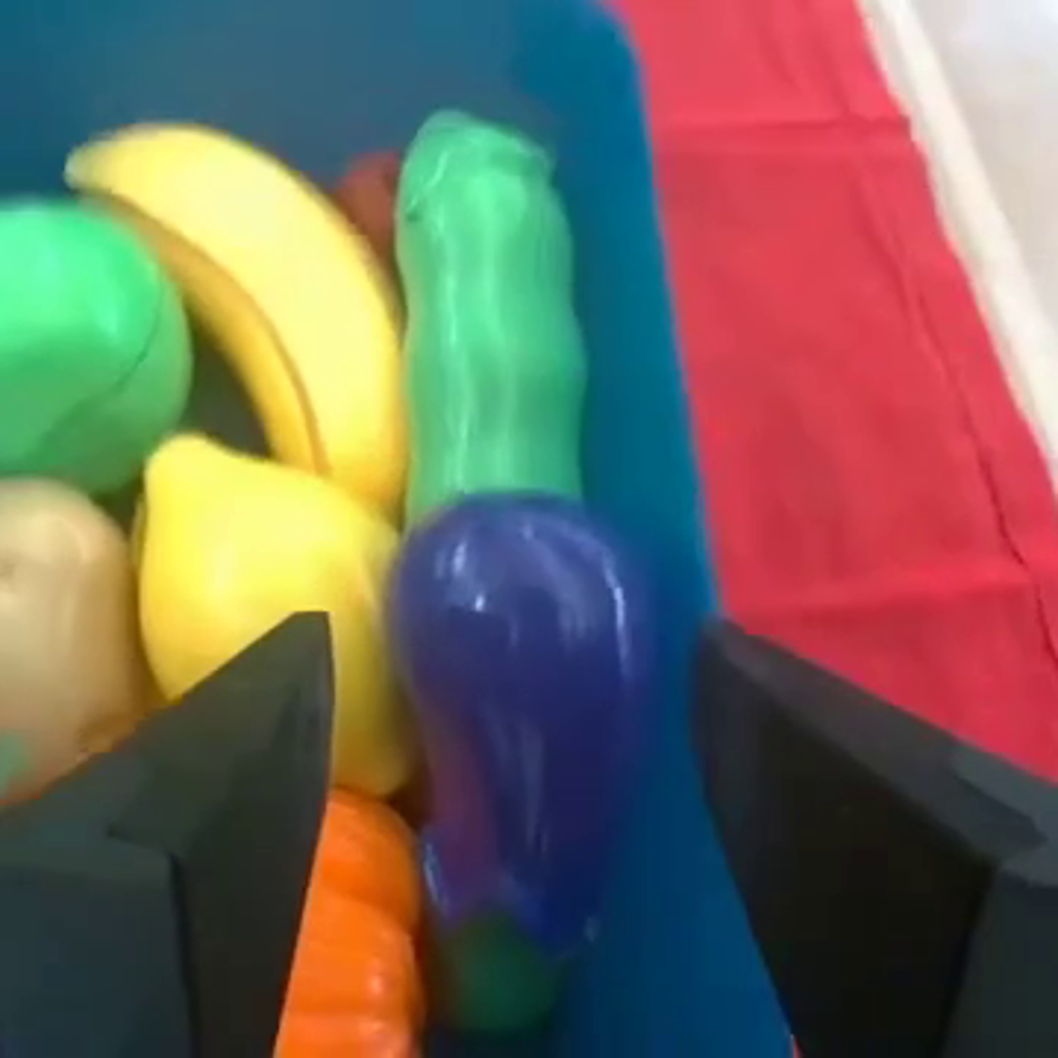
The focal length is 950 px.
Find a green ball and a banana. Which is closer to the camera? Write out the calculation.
Green ball: at (36, 339), depth ≈ 14.4 cm
Banana: at (289, 292), depth ≈ 16.4 cm
Comparison: 14.4 < 16.4
Answer: green ball
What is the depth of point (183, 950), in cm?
6.5
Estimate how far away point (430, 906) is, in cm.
12.9
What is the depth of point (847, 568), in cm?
20.5
